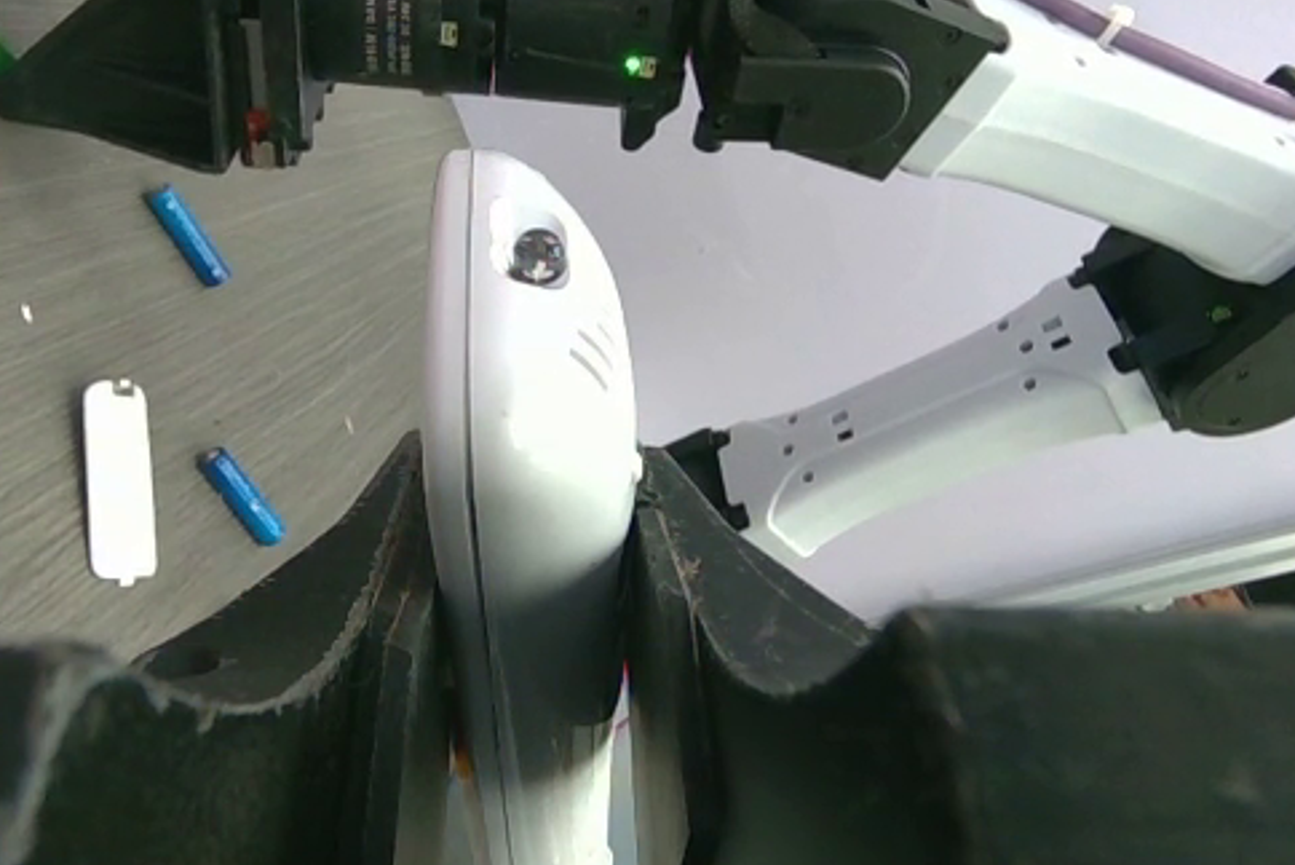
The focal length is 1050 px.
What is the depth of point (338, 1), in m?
0.291
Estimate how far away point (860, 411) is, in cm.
50.3
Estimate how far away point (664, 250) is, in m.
0.829
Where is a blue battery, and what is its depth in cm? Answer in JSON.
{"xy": [169, 207], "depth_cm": 38.9}
